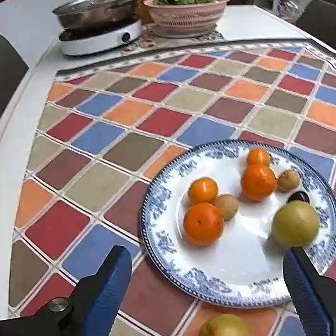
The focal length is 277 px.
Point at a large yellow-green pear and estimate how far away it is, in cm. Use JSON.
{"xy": [295, 223], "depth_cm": 24.3}
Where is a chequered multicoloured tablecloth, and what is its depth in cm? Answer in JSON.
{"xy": [165, 117], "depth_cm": 43.0}
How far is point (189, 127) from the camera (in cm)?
41.1
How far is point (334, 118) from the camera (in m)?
0.43
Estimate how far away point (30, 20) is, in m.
1.31
